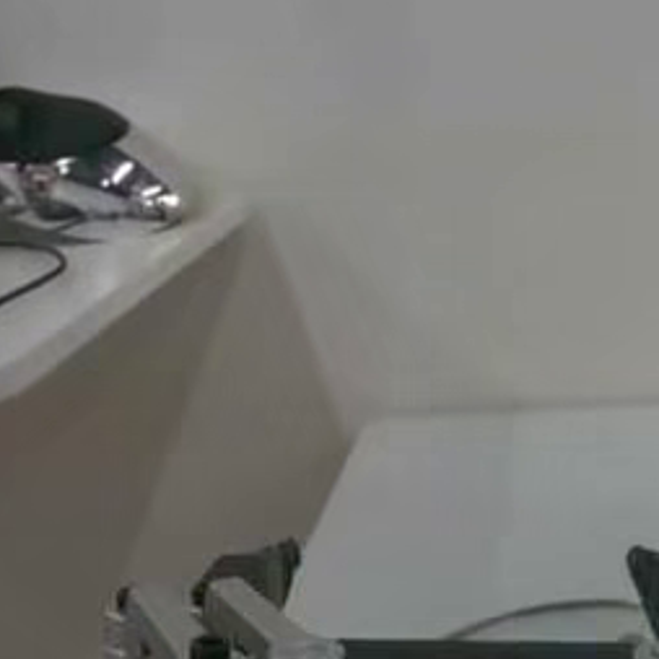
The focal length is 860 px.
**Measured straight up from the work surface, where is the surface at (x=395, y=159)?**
~21.6cm.

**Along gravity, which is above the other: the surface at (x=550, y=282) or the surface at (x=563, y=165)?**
The surface at (x=563, y=165).

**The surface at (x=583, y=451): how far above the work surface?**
~0.0cm.

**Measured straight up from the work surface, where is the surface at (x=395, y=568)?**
~0.0cm.

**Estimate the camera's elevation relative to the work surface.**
~35.4cm.

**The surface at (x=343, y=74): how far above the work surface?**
~28.4cm.

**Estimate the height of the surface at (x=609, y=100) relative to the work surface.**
~24.2cm.

